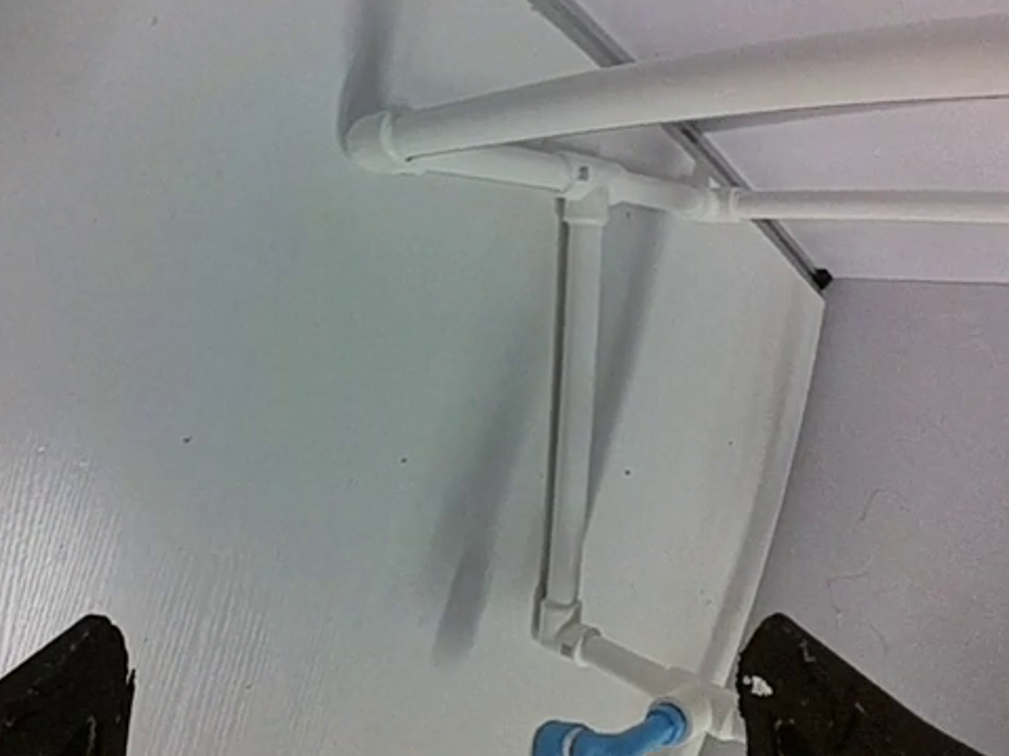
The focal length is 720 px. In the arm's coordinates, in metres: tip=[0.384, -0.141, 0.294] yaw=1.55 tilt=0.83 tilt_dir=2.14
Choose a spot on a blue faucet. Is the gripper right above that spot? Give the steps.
Blue faucet: pixel (599, 746)
Spot straight below the gripper: (42, 393)
Gap right in the picture ≈ 0.239 m
Gap up in the picture ≈ -0.218 m
Picture right, in the arm's axes = (cos(yaw), sin(yaw)) = (cos(1.55), sin(1.55)) = (0.021, 1.000)
Picture up, in the arm's axes = (-sin(yaw), cos(yaw)) = (-1.000, 0.021)
Move = gap right * picture right + gap up * picture up = 0.239 * (0.021, 1.000) + (-0.218) * (-1.000, 0.021) = (0.223, 0.234) m
New position = tip + move = (0.384, -0.141) + (0.223, 0.234) = (0.607, 0.093) m
Distance to move = sqrt(0.223^2 + 0.234^2) = 0.323 m
Lined up (within 0.02 m)? 0.323 >= 0.02, so no
